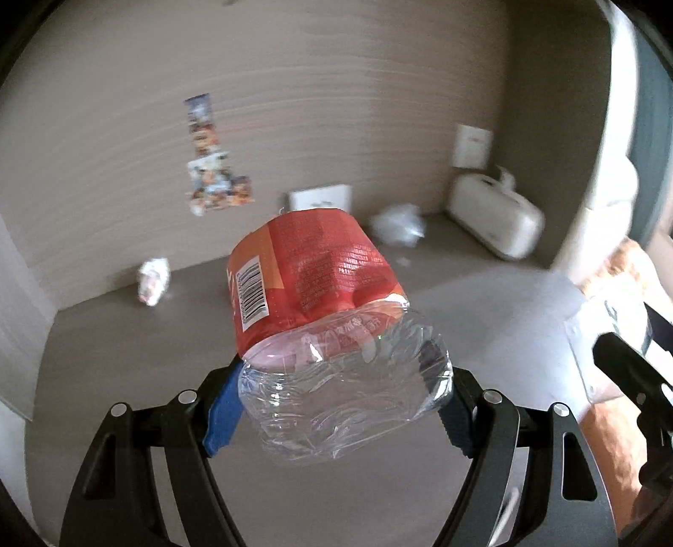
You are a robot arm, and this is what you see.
In this image, the depth of the white tissue box near (496, 220) is roughly 36.9 cm.
Relative to the camera, the crumpled white paper near (153, 280) is deeper than the grey desk near (124, 358) by 5.1 cm.
Looking through the camera, the surface at (460, 145) is about 39.4 cm away.
For the surface at (486, 249) versus the surface at (392, 481), the deeper object is the surface at (486, 249).
Measured from the camera, the surface at (521, 291) is 33.3 cm away.
Of the surface at (524, 465) and the surface at (354, 191), the shallower in depth is the surface at (524, 465).
